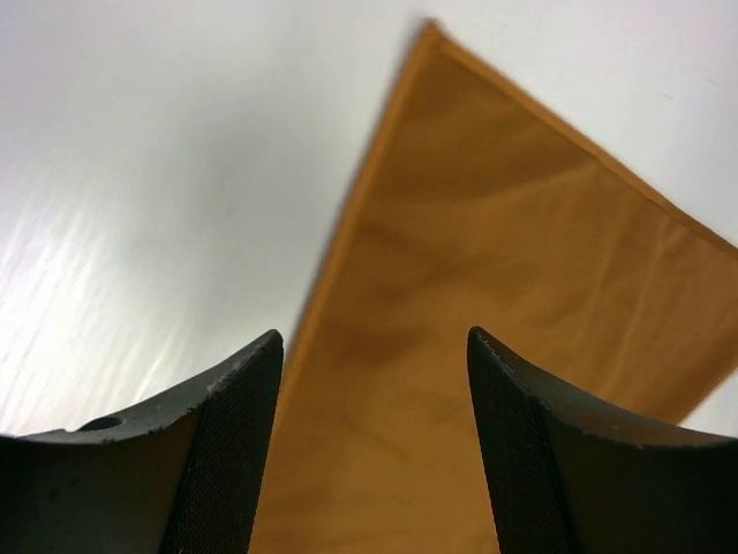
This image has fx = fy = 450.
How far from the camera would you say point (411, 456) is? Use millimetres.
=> 258 millimetres
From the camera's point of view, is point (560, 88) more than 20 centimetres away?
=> yep
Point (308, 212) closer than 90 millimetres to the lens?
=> nope
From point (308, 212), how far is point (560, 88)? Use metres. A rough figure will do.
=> 0.18 metres
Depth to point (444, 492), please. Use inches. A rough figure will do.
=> 11 inches
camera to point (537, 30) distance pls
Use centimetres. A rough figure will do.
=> 26 centimetres
